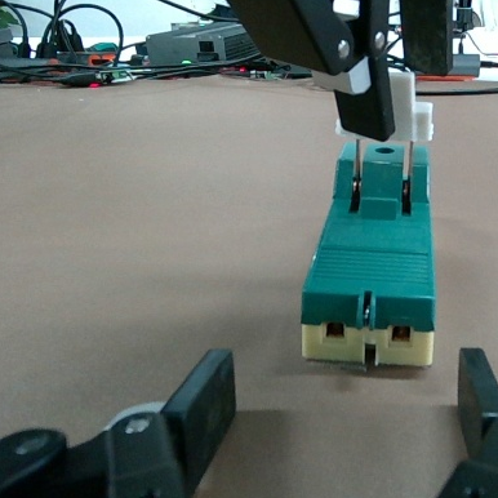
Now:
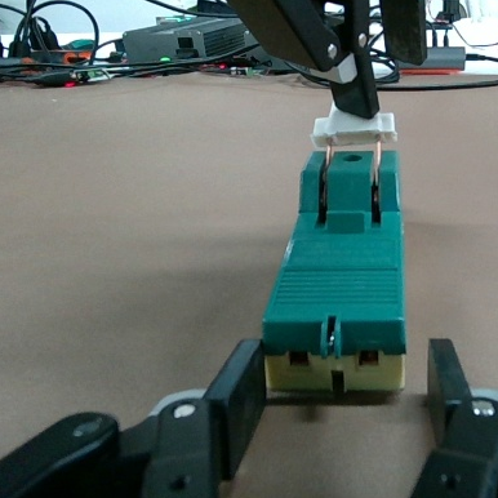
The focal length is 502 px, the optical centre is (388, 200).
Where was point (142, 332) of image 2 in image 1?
[181, 310]
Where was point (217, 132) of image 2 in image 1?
[240, 131]
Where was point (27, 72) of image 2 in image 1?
[54, 73]
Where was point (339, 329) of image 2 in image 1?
[375, 303]
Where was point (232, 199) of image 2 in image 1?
[259, 193]
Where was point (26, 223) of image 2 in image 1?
[63, 212]
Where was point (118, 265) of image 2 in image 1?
[153, 250]
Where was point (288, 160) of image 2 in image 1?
[310, 158]
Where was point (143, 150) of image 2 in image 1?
[170, 146]
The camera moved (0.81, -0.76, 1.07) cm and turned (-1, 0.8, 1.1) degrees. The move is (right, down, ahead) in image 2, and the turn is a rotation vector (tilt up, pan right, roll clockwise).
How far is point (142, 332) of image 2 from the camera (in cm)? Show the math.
Same point in image 1: (181, 310)
Lens distortion: small
Corrected for the turn = (181, 310) rotated by (1, -0.8, -1.1) degrees = (176, 305)
Shift in x = 176 − 142 = 34 px
Pixels from centre = 176 − 388 = -212 px
Depth = (focal length × move right − pixels from centre × move ahead) / shift = (502 × 0.81 − (-212) × 1.07) / 34 = (406.62 − (-226.84)) / 34 = 633.46 / 34 = 18.6 cm
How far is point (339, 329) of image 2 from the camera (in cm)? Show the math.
Same point in image 1: (375, 303)
Lens distortion: small
Corrected for the turn = (375, 303) rotated by (1, -0.8, -1.1) degrees = (370, 294)
Shift in y = 294 − 329 = -35 px
Pixels from centre = 294 − 200 = 94 px
Depth = (focal length × move down − pixels from centre × move ahead) / shift = (502 × (-0.76) − 94 × 1.07) / (-35) = (-381.52 − 100.58) / (-35) = -482.1 / (-35) = 13.8 cm
